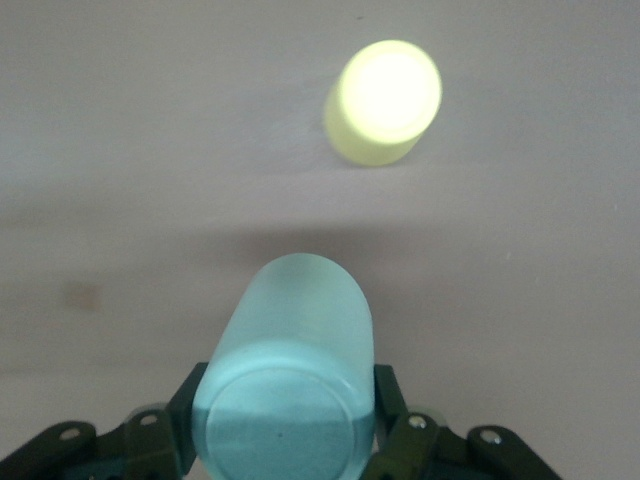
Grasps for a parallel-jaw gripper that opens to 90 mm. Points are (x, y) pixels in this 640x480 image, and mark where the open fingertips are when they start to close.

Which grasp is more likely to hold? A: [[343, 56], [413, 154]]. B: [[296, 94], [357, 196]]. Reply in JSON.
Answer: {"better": "A", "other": "slips"}

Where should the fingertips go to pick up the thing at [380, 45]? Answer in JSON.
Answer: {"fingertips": [[328, 70], [427, 146]]}

